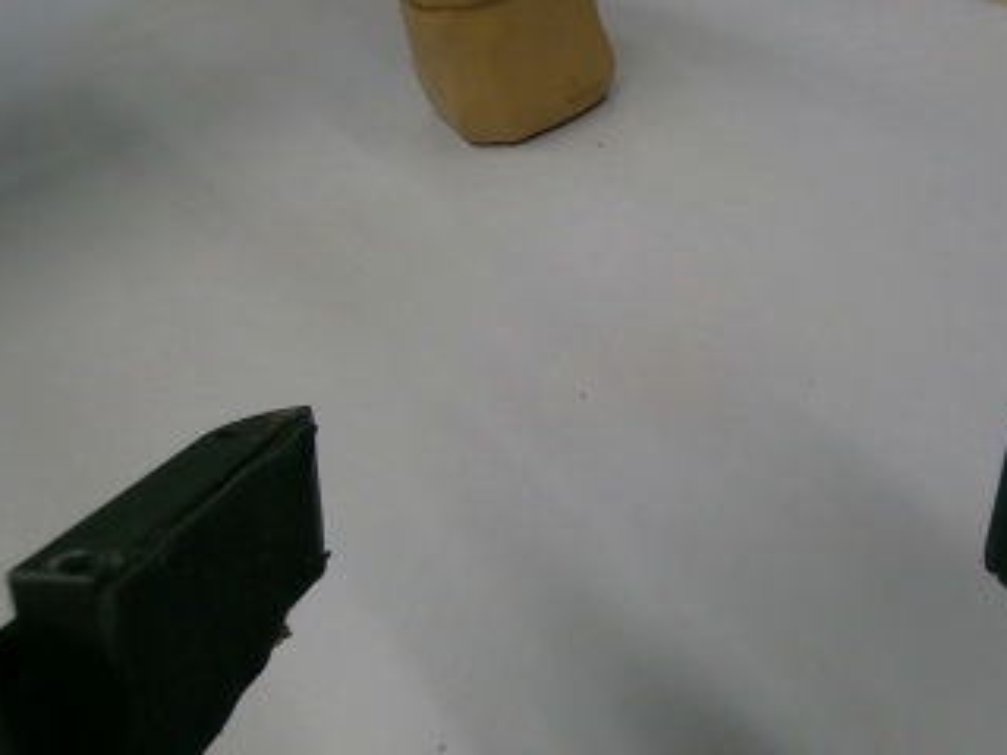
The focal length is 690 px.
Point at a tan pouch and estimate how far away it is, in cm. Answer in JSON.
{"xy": [514, 55], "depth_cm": 25.9}
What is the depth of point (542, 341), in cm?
21.8
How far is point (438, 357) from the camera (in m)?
0.22
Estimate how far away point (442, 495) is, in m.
0.19
